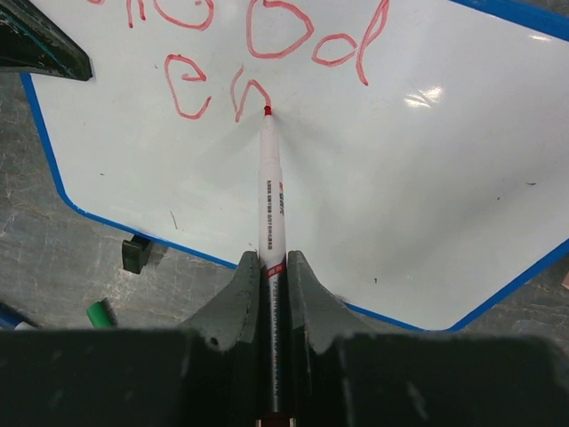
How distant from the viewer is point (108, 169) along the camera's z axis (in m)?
0.24

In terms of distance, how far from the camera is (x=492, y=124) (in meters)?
0.16

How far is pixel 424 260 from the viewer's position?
0.730 feet

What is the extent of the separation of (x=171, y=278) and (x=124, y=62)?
0.577 feet

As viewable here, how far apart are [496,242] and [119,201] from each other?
230 mm

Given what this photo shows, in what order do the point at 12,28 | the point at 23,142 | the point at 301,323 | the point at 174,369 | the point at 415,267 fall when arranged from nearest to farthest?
the point at 174,369 < the point at 301,323 < the point at 12,28 < the point at 415,267 < the point at 23,142

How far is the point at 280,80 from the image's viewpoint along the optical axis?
0.17 m

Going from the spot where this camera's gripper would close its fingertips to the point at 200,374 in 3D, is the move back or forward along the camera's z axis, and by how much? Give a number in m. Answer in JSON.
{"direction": "back", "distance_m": 0.117}

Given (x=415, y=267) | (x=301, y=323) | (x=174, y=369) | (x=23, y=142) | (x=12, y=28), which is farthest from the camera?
(x=23, y=142)

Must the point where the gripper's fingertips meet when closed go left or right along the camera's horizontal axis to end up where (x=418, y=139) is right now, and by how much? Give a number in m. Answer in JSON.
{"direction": "right", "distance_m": 0.062}

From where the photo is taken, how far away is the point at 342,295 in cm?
26.9

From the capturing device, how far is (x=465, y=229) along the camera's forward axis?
7.79 inches

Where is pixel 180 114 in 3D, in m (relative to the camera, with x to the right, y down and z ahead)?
(-0.052, -0.050, 0.193)

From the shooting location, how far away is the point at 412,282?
0.784ft

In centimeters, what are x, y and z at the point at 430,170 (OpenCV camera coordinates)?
(6.8, -2.0, 17.9)

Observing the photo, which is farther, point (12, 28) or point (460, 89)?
point (12, 28)

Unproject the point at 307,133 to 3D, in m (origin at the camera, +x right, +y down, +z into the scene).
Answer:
(0.011, -0.038, 0.182)

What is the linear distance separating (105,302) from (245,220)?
0.15 m

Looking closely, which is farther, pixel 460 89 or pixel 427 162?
pixel 427 162

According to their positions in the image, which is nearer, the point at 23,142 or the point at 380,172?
the point at 380,172

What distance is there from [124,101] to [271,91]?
0.267 ft

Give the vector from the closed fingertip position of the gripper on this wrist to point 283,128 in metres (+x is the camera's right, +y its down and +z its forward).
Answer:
(0.002, -0.058, 0.035)

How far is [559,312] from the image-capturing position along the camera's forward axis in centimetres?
30.8

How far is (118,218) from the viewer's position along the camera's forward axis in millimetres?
271

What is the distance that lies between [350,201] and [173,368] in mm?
180

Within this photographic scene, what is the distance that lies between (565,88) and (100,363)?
0.17 m

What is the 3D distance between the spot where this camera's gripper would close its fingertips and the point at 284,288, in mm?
44
